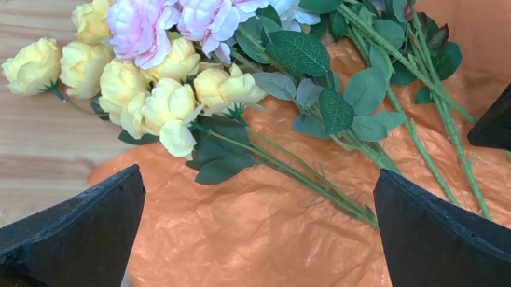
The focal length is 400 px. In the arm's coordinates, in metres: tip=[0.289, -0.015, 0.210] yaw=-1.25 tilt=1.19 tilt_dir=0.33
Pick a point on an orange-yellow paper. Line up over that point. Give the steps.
Orange-yellow paper: pixel (259, 269)
Where the gripper would land: (263, 220)
Gap right in the image ~ -0.003 m
Gap up in the image ~ -0.040 m
Image right, in the arm's axes = (cos(yaw), sin(yaw)) = (cos(-1.25), sin(-1.25)) = (0.315, -0.949)
Image up, in the arm's axes = (-sin(yaw), cos(yaw)) = (0.949, 0.315)
Move = gap right * image right + gap up * image up = -0.003 * (0.315, -0.949) + (-0.040) * (0.949, 0.315) = (-0.039, -0.010) m
New position = tip + move = (0.289, -0.015) + (-0.039, -0.010) = (0.250, -0.025) m
Distance to move = sqrt((-0.039)**2 + (-0.010)**2) = 0.040 m
Lined up before the move (within 0.02 m)? 0.040 >= 0.02, so no
